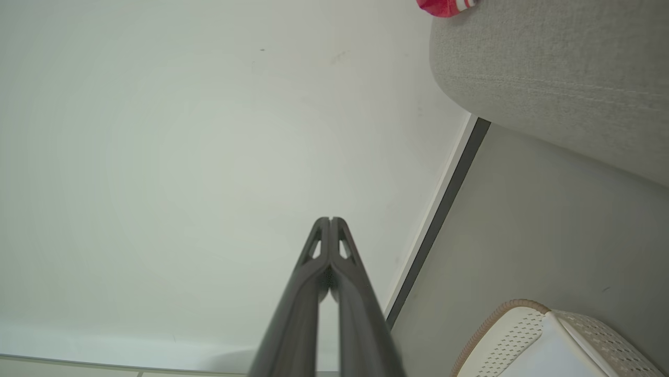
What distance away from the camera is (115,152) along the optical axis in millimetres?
612

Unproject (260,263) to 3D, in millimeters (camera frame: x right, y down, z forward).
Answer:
(-236, 176, 828)

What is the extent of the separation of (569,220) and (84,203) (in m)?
1.132

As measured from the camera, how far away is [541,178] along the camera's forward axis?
51.5cm

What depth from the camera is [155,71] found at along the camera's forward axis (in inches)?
21.21

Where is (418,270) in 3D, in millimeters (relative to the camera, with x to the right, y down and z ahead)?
(307, 219, 904)

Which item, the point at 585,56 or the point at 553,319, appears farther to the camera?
the point at 553,319

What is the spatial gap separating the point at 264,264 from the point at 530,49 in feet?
2.639

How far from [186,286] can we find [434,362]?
2.729 feet

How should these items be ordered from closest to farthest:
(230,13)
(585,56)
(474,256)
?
(585,56) → (230,13) → (474,256)

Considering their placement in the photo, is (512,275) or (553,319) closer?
(553,319)

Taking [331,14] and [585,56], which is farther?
[331,14]

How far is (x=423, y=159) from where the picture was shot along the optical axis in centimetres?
70.1

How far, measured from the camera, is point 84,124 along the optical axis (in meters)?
0.571

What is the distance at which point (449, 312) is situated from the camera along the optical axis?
2.428 feet

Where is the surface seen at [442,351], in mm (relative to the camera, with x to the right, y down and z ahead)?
(325, 418, 739)

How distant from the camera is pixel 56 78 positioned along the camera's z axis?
51.8cm

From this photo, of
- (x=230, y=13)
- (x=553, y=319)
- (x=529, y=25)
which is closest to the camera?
(x=529, y=25)

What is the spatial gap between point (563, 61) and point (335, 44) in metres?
0.486

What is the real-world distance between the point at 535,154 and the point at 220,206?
0.785m

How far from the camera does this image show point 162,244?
29.82 inches

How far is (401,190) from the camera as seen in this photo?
74.3cm

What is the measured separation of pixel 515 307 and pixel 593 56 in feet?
1.173
